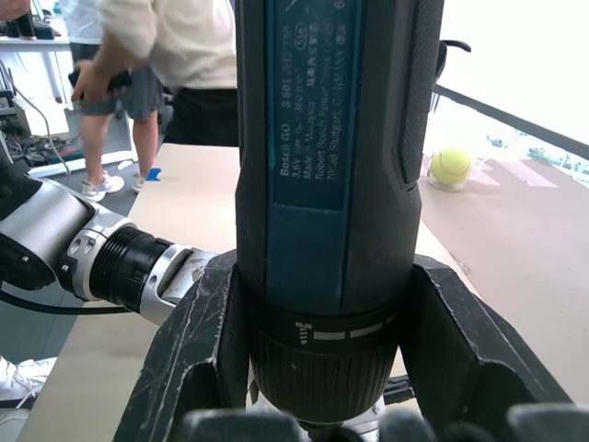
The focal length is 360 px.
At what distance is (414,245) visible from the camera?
0.072 meters

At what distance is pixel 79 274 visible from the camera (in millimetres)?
238

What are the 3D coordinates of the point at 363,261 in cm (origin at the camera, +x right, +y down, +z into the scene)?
(1.3, 0.8, 6.5)

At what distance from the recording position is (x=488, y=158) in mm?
772

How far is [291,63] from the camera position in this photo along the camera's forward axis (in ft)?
0.192

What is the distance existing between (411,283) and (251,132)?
4.7 centimetres

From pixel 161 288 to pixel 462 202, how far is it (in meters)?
0.493

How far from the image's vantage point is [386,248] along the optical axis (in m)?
0.066

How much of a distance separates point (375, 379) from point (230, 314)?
4.0cm

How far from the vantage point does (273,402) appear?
90 mm

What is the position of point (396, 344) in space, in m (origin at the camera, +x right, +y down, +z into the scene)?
(0.024, 0.030, 0.084)

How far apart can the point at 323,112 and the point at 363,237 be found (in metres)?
0.022

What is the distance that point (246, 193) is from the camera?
6.8cm

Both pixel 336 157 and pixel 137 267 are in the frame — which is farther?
pixel 137 267

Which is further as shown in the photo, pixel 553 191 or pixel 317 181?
pixel 553 191

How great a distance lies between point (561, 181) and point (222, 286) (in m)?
0.838

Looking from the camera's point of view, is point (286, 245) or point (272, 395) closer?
point (286, 245)

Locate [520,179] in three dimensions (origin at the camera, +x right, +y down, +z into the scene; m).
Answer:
(0.440, -0.073, 0.691)

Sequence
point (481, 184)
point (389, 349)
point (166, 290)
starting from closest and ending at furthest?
1. point (389, 349)
2. point (166, 290)
3. point (481, 184)

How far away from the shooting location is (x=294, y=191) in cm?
6.4

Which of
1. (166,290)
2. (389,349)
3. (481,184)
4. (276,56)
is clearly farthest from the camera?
(481,184)

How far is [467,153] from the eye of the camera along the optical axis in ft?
1.870

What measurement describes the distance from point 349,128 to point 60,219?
0.843 feet
